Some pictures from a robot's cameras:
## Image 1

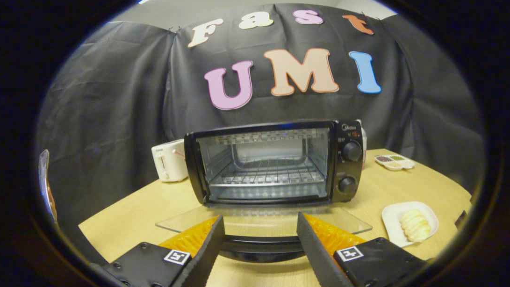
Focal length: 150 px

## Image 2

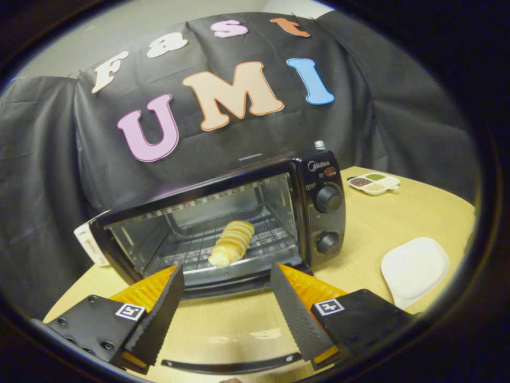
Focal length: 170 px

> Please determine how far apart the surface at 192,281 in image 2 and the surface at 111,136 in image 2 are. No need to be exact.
814 millimetres.
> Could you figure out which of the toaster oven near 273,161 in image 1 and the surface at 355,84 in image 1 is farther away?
The surface at 355,84 in image 1.
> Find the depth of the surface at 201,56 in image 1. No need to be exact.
799 millimetres.
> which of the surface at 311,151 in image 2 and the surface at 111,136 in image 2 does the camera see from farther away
The surface at 111,136 in image 2.
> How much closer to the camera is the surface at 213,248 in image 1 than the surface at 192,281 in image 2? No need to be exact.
140 millimetres.
